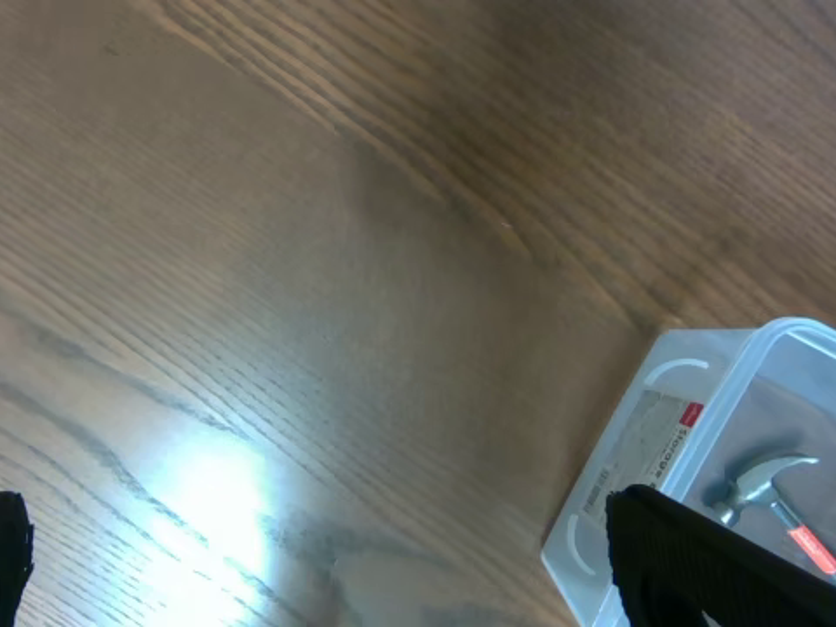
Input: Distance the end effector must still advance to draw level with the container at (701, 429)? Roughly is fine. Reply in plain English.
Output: 13cm along the approach axis.
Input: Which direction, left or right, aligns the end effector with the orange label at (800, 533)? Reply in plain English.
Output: I'm going with right.
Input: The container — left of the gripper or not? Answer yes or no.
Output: No.
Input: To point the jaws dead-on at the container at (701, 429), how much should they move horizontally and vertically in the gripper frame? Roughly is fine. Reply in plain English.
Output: It's 16cm right and 8cm down.
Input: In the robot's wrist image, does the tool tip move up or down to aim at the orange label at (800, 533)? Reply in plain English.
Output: Down from the camera's view.
